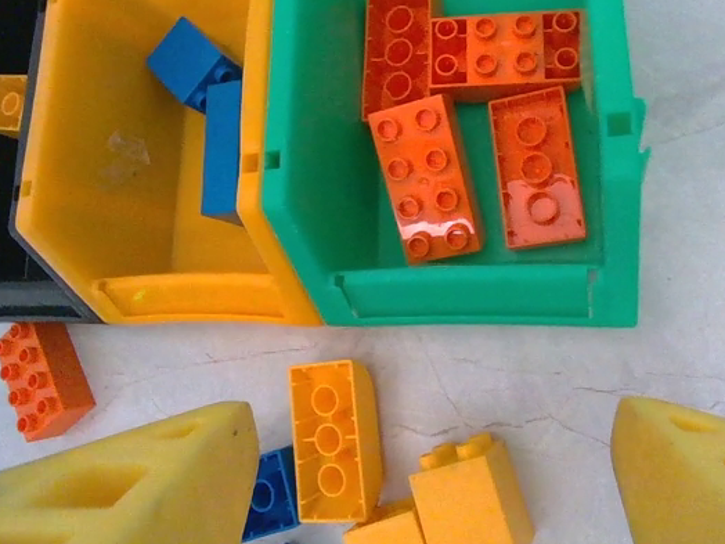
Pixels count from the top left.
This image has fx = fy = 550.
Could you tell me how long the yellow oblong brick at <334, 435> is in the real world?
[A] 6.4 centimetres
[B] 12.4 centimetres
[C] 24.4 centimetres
A
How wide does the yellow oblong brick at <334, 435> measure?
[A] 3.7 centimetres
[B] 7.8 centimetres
A
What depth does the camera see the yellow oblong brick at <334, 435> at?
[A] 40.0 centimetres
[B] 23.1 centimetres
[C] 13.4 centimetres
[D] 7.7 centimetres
B
